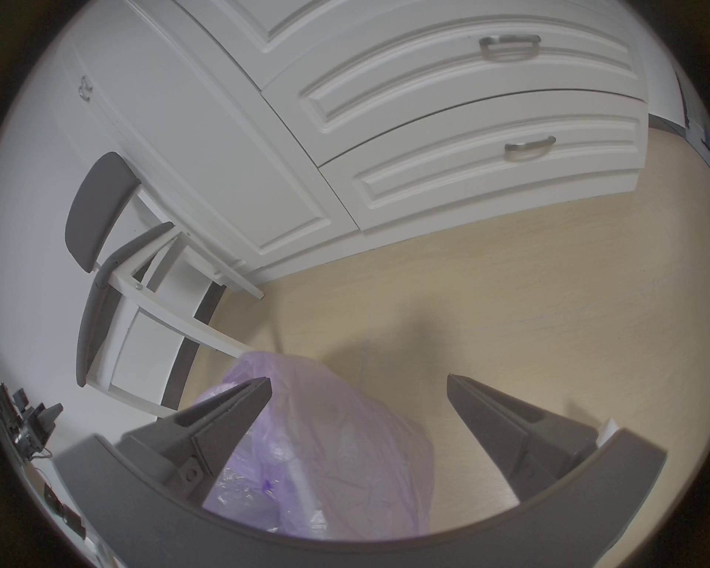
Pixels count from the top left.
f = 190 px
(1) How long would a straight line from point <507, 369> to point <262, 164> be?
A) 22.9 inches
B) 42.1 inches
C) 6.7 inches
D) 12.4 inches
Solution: A
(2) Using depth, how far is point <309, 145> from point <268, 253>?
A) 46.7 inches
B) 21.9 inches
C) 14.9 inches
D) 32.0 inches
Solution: C
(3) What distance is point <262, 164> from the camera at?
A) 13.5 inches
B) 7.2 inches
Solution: A
